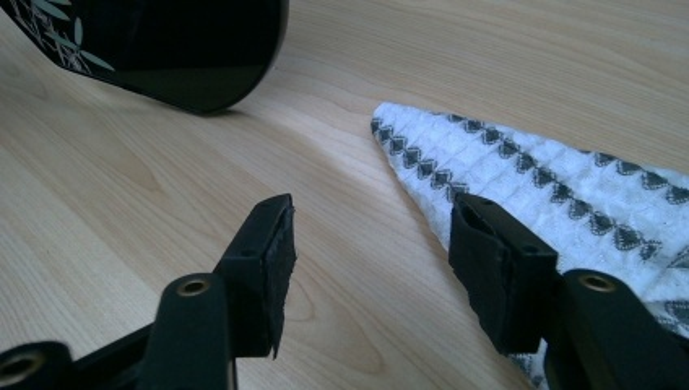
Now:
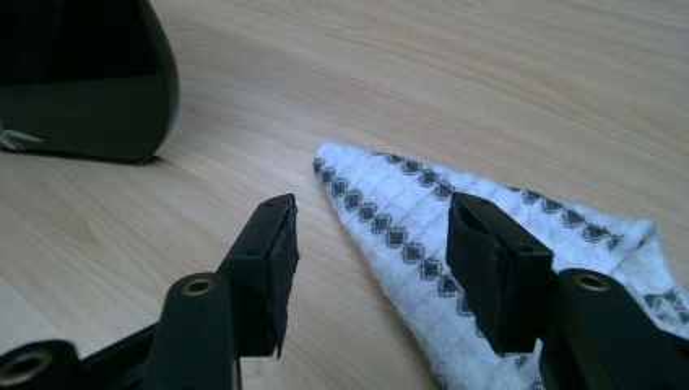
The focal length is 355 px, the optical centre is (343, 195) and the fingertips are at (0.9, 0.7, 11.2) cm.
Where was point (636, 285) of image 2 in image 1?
out of view
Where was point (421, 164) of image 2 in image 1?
[484, 124]
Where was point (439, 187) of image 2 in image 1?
[503, 145]
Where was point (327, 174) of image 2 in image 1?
[385, 132]
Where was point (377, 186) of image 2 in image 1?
[438, 142]
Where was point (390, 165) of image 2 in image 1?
[451, 123]
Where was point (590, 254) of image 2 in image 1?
[675, 215]
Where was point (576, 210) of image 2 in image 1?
[657, 173]
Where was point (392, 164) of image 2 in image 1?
[453, 123]
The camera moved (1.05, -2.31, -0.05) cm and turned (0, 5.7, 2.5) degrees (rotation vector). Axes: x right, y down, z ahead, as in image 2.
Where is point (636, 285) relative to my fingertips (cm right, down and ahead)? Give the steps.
Match in image 1: out of view, so can't triangulate
Depth ≈ 15.7 cm
Right of the camera = (x - centre x) * depth / focal length = (636 - 343) * 15.7 / 355 = 13.0 cm
Down from the camera = (y - centre y) * depth / focal length = (285 - 195) * 15.7 / 355 = 4.0 cm
Offset = (right, down, depth) - fingertips = (13.0, 4.0, 15.7) - (0.9, 0.7, 11.2) = (12.1, 3.3, 4.5) cm
Would closing now pinch that exact spot? no
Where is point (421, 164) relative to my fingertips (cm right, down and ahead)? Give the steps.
Match in image 1: (484, 124)
Lens distortion: small
Without the rotation = (484, 124) rotated by (0, -5.7, -2.5) degrees = (441, 121)
Parallax in y = 121 - 164 = -43 px
Pixels from centre = 121 - 195 = -74 px
Depth = (focal length * move down - pixels from centre * move ahead) / parallax = (355 * (-2.31) - (-74) * (-0.05)) / (-43) = (-820.05 - 3.7) / (-43) = -823.75 / (-43) = 19.2 cm
Right of the camera = (x - centre x) * depth / focal length = (421 - 343) * 19.2 / 355 = 4.2 cm
Down from the camera = (y - centre y) * depth / focal length = (164 - 195) * 19.2 / 355 = -1.7 cm
Offset = (right, down, depth) - fingertips = (4.2, -1.7, 19.2) - (0.9, 0.7, 11.2) = (3.3, -2.4, 8.0) cm
Would closing now pinch that exact spot? no
